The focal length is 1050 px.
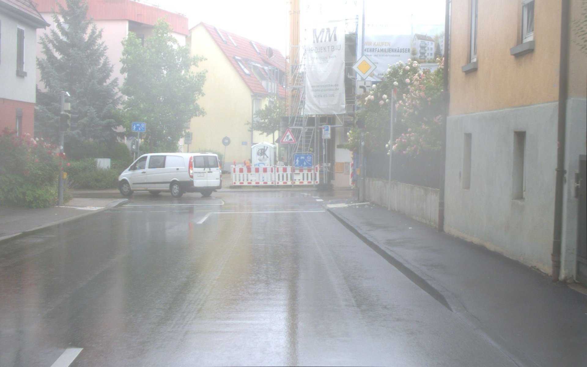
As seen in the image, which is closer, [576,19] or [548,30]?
[576,19]

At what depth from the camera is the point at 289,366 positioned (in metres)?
7.85

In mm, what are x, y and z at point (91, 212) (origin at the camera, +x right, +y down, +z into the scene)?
(-5712, 926, 29886)

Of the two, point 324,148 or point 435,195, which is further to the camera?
point 324,148

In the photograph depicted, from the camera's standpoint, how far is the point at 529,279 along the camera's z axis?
1212cm

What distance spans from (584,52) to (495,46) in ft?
15.7

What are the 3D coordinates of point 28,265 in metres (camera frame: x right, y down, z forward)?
(-8.00, 2.59, 31.85)

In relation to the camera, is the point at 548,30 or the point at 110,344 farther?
the point at 548,30

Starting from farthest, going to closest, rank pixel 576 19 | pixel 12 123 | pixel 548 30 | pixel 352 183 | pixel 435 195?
pixel 352 183 → pixel 12 123 → pixel 435 195 → pixel 548 30 → pixel 576 19

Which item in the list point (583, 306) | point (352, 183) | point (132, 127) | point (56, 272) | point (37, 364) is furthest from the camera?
point (132, 127)

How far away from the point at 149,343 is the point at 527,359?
3109mm

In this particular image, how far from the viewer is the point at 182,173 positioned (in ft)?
144

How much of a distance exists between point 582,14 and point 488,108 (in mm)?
5133

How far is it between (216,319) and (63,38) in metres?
52.2

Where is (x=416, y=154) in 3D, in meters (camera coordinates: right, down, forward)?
(2.94, -0.58, 24.66)

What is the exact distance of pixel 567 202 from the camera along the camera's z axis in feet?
38.4

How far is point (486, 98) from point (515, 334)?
837cm

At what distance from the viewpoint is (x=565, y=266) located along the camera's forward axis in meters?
11.7

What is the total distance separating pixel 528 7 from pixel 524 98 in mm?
1222

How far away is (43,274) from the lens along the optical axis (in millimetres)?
31961

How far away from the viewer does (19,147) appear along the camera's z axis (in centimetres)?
3147

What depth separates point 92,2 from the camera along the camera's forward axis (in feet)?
182

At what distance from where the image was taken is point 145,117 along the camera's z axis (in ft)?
179
